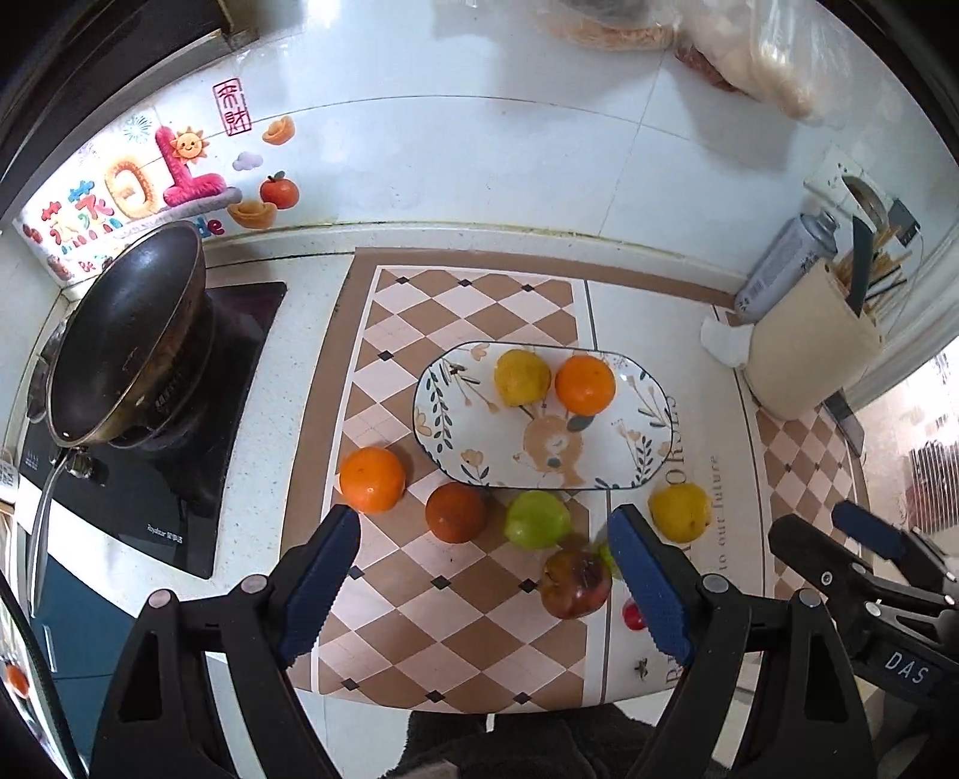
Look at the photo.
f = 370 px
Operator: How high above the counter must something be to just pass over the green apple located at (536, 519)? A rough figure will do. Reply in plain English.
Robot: Measured up from the counter, the highest point of the green apple located at (536, 519) is at 5 cm.
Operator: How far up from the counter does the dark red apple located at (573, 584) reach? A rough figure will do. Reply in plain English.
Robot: The dark red apple located at (573, 584) stands 6 cm high.
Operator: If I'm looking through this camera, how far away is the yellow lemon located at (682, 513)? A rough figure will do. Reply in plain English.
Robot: From the viewpoint of this photo, the yellow lemon located at (682, 513) is 31 cm away.
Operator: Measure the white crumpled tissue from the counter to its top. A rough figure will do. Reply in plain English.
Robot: The white crumpled tissue rises 4 cm from the counter.
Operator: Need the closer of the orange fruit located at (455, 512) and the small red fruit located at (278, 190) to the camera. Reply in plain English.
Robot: In this photo, of the orange fruit located at (455, 512) and the small red fruit located at (278, 190), the one closer to the camera is the orange fruit.
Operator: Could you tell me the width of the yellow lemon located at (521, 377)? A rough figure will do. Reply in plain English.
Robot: The breadth of the yellow lemon located at (521, 377) is about 5 cm.
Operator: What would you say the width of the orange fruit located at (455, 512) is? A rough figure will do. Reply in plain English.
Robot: The span of the orange fruit located at (455, 512) from edge to edge is 5 cm.
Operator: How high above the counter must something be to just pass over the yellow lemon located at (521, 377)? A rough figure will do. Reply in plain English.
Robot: The top of the yellow lemon located at (521, 377) is 6 cm above the counter.
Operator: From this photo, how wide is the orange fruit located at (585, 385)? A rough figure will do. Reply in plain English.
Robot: The real-world width of the orange fruit located at (585, 385) is close to 6 cm.
